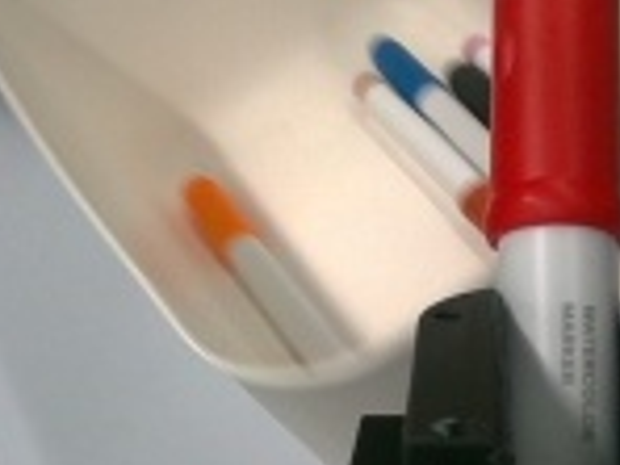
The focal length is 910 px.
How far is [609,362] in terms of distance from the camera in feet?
0.318

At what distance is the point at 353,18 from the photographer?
0.436 meters

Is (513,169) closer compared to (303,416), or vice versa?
(513,169)

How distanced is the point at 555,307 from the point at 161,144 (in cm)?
33.2

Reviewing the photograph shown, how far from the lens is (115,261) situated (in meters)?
0.425

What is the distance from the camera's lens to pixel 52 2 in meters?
0.377

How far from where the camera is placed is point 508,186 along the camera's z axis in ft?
0.365

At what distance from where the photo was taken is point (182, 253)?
0.366 m

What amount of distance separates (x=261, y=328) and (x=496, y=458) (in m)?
0.276

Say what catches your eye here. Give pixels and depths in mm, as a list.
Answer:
- red-capped marker (555,111): 111 mm

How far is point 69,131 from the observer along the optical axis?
32.8cm

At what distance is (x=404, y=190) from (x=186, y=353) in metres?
0.112

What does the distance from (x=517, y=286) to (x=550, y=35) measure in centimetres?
3.5

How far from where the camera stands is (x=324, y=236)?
0.386 meters

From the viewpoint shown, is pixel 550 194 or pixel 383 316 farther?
pixel 383 316

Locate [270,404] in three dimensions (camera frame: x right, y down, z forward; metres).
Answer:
(-0.008, 0.037, 0.199)

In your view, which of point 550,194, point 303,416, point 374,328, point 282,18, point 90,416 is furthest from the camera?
point 282,18

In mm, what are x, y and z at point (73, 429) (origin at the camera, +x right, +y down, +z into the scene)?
(-93, 79, 381)
